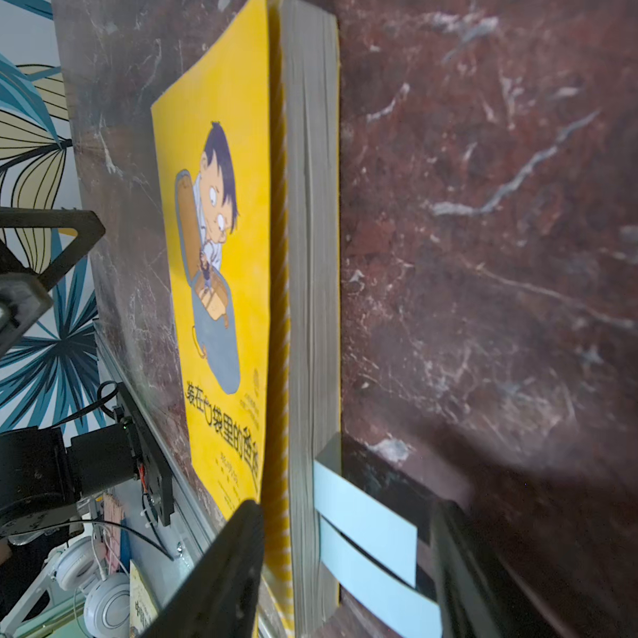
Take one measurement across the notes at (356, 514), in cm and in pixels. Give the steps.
Real span ≈ 4.2 cm
Opposite edges: (314, 482), (416, 559)
Span in the image = √((416 − 314)² + (559 − 482)²) = 128 px
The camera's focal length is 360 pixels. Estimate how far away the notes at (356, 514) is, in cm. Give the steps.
Distance = focal length × real span ÷ span in the image = 360 × 4.2 ÷ 128 = 11.8 cm
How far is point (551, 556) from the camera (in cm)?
8.3
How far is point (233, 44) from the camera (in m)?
0.108
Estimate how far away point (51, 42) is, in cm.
50.6
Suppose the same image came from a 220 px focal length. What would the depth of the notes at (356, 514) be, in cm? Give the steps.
Distance = focal length × real span ÷ span in the image = 220 × 4.2 ÷ 128 = 7.2 cm
